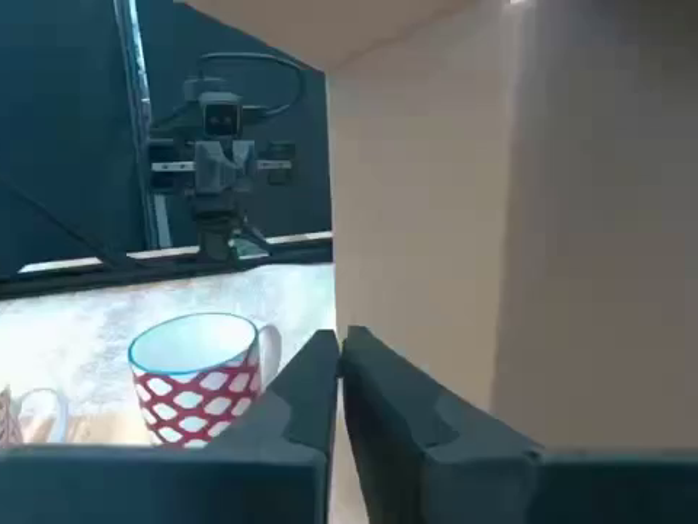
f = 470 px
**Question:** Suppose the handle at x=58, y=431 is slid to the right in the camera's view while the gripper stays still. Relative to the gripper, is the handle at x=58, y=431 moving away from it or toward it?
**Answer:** toward it

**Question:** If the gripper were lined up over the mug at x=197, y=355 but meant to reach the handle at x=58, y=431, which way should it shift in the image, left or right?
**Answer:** left

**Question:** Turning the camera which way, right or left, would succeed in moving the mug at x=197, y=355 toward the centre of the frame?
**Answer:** left

